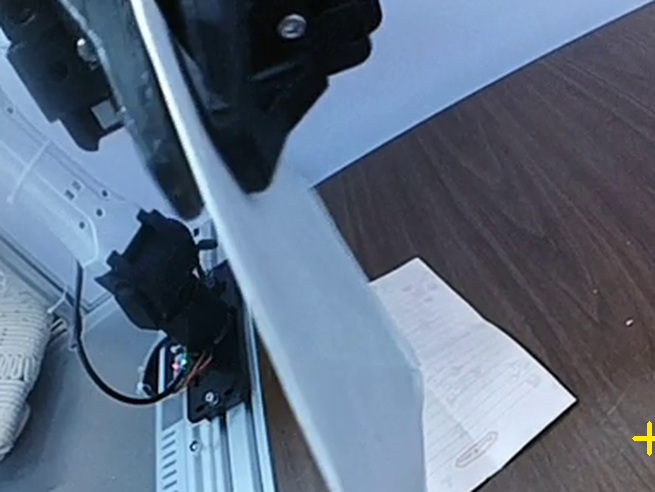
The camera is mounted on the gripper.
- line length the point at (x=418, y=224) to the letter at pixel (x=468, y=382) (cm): 19.0
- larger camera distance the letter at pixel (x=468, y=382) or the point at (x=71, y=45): letter at pixel (x=468, y=382)
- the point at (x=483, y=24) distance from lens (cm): 63.6
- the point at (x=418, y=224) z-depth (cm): 53.4
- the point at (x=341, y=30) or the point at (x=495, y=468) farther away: point at (x=495, y=468)
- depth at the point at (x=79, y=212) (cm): 45.2
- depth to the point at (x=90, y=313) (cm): 78.3
